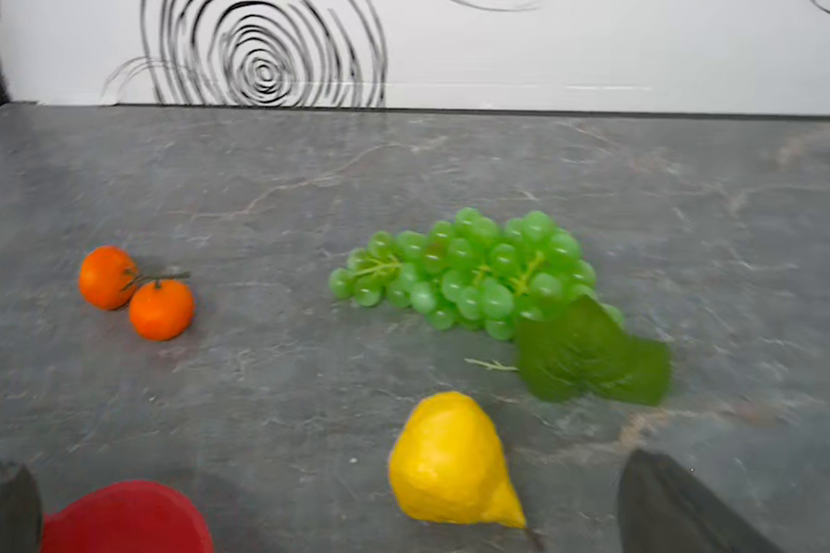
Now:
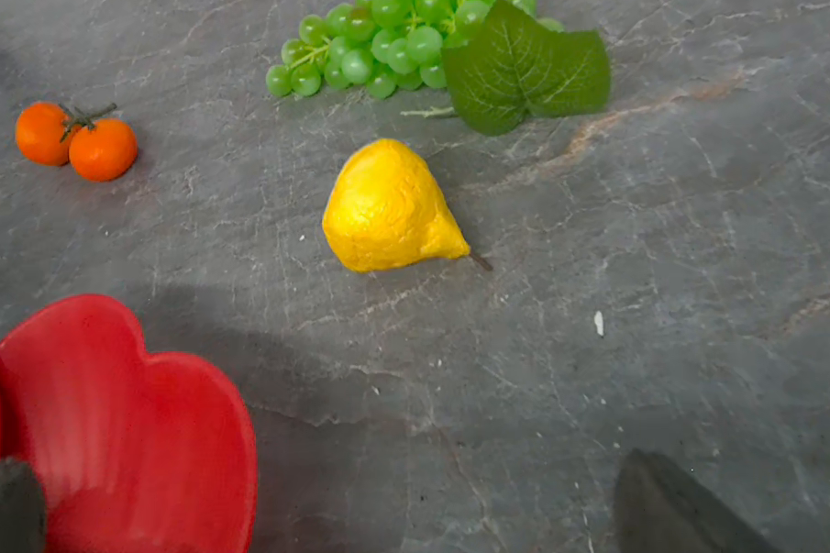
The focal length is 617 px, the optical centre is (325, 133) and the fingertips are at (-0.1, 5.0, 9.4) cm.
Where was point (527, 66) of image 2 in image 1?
[595, 354]
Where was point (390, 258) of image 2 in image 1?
[450, 515]
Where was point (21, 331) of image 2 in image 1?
[77, 504]
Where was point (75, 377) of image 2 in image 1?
out of view
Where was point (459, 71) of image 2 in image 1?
[530, 339]
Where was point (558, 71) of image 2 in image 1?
[623, 365]
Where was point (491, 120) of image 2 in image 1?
[549, 389]
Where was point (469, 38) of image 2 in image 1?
[542, 311]
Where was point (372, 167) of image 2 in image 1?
[449, 422]
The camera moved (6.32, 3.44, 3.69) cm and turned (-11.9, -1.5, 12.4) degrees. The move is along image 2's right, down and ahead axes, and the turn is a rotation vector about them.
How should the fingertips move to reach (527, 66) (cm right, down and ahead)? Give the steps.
Match in image 1: (595, 354)
Lens distortion: small
Corrected for the turn = (595, 354) rotated by (11.9, 1.5, -12.4) degrees = (630, 159)
Shift in x = 630 - 527 = 103 px
Pixels from centre = 630 - 325 = 305 px
Depth = (focal length * move right - pixels from centre * move ahead) / shift = (617 * 6.32 - 305 * 3.69) / 103 = (3899.44 - 1125.45) / 103 = 2773.99 / 103 = 26.9 cm
Right of the camera ≈ 8.8 cm
Down from the camera ≈ -2.7 cm
From the fingertips = (right, down, depth) - fingertips = (8.8, -2.7, 26.9) - (-0.1, 5.0, 9.4) = (8.9, -7.7, 17.5) cm
Would closing now pinch that exact spot? no
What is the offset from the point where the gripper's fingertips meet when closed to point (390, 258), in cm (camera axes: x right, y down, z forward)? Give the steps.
Match in image 1: (450, 515)
Lens distortion: small
Corrected for the turn = (450, 515) rotated by (11.9, 1.5, -12.4) degrees = (514, 326)
Shift in x = 514 - 390 = 124 px
Pixels from centre = 514 - 325 = 189 px
Depth = (focal length * move right - pixels from centre * move ahead) / shift = (617 * 6.32 - 189 * 3.69) / 124 = (3899.44 - 697.41) / 124 = 3202.03 / 124 = 25.8 cm
Right of the camera ≈ 2.7 cm
Down from the camera ≈ 4.9 cm
From the fingertips = (right, down, depth) - fingertips = (2.7, 4.9, 25.8) - (-0.1, 5.0, 9.4) = (2.8, -0.1, 16.4) cm
Would closing now pinch that exact spot? no
